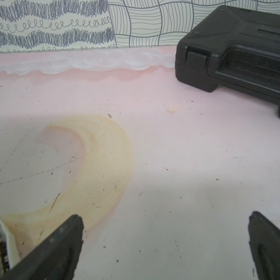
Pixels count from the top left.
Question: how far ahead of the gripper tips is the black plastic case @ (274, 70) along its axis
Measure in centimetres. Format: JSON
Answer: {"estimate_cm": 17.0}

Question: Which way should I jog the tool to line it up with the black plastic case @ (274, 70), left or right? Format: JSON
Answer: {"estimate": "right"}

